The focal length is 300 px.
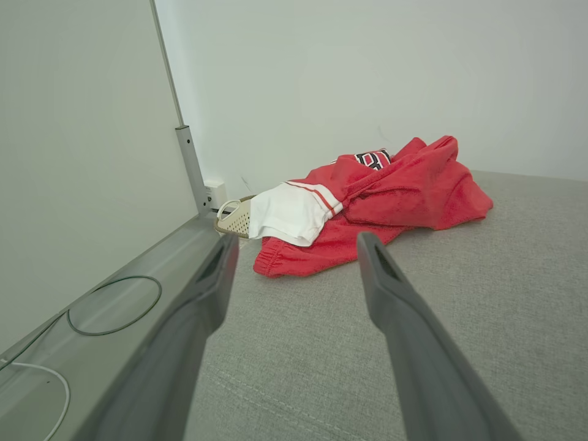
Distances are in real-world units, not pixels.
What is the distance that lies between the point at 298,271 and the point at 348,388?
0.11m

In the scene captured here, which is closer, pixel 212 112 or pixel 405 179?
pixel 405 179

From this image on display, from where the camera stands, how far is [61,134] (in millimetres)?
594

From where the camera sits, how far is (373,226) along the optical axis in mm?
301

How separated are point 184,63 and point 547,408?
0.97 m

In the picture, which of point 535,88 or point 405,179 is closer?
point 405,179

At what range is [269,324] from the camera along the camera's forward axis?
0.841 feet

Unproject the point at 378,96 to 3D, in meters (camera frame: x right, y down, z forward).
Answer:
(0.184, -0.271, 0.645)

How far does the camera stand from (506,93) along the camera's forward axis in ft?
1.76

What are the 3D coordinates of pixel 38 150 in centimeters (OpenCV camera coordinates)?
(-49.9, -13.6, 56.2)

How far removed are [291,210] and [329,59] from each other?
49.0 cm

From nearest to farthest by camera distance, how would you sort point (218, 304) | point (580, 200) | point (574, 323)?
1. point (218, 304)
2. point (574, 323)
3. point (580, 200)

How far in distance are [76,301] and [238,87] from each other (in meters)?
0.66

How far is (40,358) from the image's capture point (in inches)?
25.50

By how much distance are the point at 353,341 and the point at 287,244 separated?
0.11 m

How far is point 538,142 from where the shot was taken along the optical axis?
54.6 centimetres

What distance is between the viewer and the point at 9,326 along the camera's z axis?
22.34 inches

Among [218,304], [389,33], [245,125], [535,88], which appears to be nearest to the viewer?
[218,304]

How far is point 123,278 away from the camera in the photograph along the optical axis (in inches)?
33.63

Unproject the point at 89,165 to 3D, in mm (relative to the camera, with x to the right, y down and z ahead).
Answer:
(-458, -123, 654)

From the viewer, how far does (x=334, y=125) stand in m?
0.72

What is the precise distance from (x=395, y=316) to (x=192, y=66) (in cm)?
94.9

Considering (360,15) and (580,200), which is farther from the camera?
(360,15)
